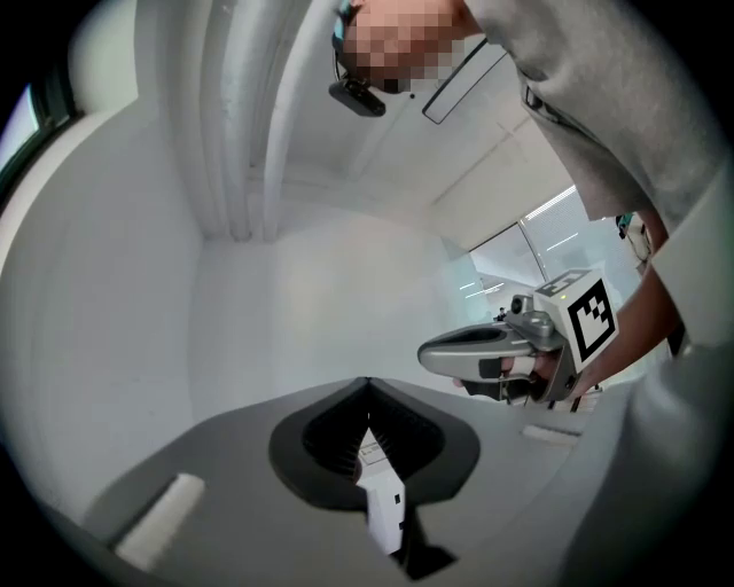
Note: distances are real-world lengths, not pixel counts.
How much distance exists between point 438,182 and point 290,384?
7.508 feet

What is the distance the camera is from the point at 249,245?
1040mm

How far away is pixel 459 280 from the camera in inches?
80.40

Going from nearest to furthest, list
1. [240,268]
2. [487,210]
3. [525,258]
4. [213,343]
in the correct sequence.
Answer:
[213,343]
[240,268]
[487,210]
[525,258]

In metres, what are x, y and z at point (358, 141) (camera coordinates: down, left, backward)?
(-1.374, 0.085, -1.251)

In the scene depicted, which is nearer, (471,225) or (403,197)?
(403,197)

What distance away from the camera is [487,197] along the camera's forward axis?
1.685m

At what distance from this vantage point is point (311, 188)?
1.427 m

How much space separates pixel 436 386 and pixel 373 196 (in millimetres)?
1967

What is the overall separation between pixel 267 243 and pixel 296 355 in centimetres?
79.8

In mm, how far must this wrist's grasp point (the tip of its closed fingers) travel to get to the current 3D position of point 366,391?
19

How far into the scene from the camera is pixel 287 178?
4.302 feet

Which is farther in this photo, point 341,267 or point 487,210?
point 487,210

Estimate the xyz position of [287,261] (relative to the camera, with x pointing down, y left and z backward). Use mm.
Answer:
(-231, 563, -1135)

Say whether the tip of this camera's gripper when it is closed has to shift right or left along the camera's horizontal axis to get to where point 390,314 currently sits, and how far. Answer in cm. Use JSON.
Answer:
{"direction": "right", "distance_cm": 17.4}

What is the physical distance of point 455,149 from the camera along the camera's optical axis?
1282mm

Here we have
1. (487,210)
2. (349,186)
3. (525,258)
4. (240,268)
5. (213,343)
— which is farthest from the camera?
(525,258)

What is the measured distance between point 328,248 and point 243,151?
858 mm

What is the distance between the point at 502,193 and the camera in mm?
1578

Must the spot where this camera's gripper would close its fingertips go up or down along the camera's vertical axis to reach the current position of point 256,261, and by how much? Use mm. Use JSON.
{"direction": "up", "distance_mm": 275}

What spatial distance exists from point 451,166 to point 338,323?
1898 millimetres

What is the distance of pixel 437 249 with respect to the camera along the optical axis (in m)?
2.020

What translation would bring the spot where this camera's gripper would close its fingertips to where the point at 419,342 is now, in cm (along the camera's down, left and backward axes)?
(35.6, -43.4, -132.7)

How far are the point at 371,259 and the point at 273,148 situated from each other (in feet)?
3.488

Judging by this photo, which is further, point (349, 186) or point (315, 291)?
point (349, 186)

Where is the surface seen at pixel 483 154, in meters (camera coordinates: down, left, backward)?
(-1.433, -1.171, -1.276)

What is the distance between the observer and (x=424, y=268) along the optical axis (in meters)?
1.774
